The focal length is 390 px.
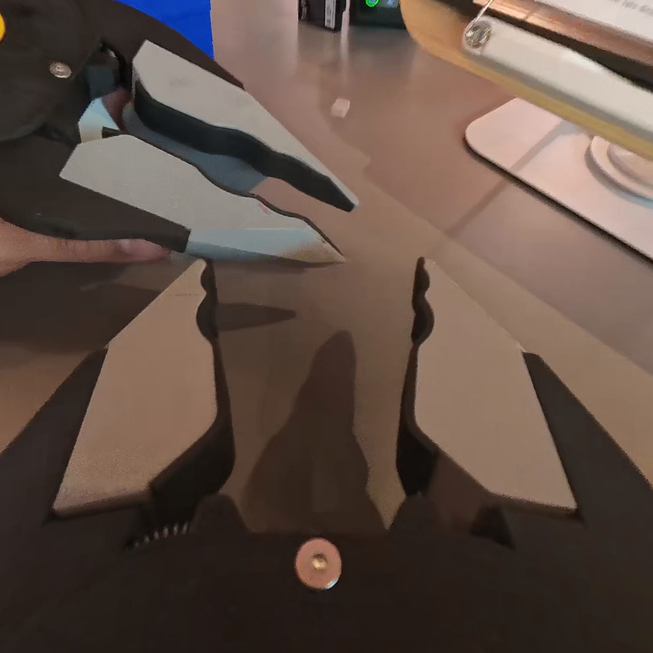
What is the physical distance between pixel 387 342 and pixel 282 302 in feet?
0.193

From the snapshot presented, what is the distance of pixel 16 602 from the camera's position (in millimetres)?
51

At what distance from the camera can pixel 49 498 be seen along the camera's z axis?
6.2 cm

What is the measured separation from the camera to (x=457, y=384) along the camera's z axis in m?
0.083

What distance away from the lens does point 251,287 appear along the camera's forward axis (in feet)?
0.696

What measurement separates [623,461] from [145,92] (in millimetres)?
167

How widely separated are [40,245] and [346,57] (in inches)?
12.84

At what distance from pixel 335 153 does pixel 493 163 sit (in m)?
0.114

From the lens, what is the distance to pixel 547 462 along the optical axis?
0.070 metres

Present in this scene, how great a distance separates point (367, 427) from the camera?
0.178 metres

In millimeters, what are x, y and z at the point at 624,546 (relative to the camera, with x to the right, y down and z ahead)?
(42, 31, 60)

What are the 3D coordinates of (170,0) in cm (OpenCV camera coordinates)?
(-10.9, -22.9, 25.2)

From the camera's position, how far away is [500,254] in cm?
23.3

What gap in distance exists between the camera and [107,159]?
11.9 cm

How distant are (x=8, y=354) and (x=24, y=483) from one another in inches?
6.32

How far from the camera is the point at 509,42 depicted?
0.172 metres

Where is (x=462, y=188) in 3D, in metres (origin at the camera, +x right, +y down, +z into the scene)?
(0.093, -0.095, 0.262)
